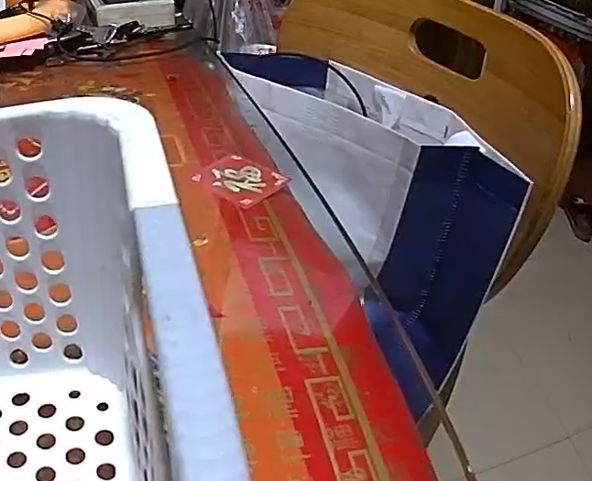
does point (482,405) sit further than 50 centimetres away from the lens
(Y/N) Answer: Y
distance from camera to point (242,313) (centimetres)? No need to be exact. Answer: 27 centimetres
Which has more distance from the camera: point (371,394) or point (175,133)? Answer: Point (175,133)
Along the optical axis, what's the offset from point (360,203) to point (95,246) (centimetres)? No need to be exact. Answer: -34 centimetres
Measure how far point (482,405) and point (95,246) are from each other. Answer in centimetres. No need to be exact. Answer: 123 centimetres
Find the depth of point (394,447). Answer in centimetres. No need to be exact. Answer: 23 centimetres
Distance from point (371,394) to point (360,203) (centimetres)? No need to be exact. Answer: 30 centimetres
